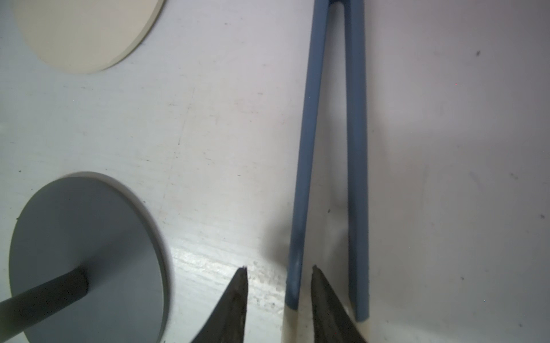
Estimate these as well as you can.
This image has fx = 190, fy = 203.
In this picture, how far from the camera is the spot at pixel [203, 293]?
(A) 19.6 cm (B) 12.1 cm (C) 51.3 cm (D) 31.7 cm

B

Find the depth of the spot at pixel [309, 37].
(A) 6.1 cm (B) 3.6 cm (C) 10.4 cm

C

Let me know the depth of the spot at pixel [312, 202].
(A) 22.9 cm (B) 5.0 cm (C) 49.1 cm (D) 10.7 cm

D

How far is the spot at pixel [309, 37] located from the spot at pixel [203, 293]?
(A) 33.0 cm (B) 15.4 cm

B

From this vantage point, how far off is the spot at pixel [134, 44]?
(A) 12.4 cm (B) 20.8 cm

A

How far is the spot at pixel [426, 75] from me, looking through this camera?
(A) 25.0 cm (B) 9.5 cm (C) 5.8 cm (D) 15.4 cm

B

